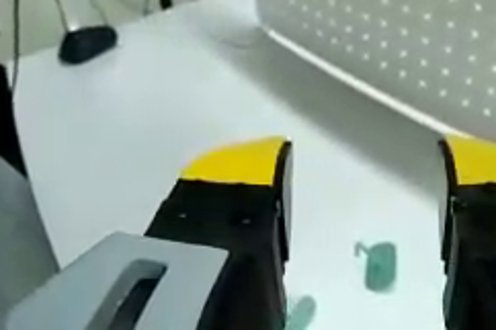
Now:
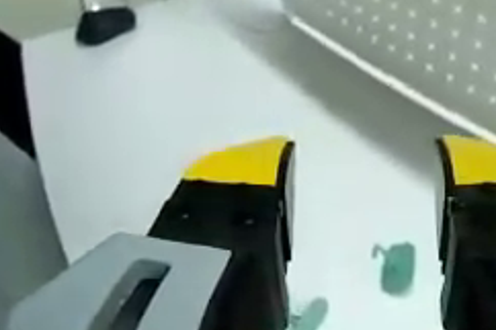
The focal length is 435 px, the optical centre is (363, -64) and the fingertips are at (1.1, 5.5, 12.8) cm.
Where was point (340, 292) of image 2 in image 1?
[326, 291]
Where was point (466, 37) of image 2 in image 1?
[436, 44]
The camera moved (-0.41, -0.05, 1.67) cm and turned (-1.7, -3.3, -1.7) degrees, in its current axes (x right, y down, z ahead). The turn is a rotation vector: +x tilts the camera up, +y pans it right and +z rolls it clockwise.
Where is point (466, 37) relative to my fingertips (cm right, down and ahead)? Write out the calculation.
In image 1: (436, 44)
Lens distortion: small
Corrected for the turn = (436, 44) rotated by (1.7, 3.3, 1.7) degrees = (458, 34)
Disparity in x = 458 - 466 = -8 px, too small to triangulate
Depth: about 37.8 cm
Right of the camera: about 9.3 cm
Down from the camera: about 9.2 cm
Offset = (right, down, depth) - fingertips = (9.3, 9.2, 37.8) - (1.1, 5.5, 12.8) = (8.2, 3.7, 25.0) cm
If I closed now, would that point be between the fingertips? no
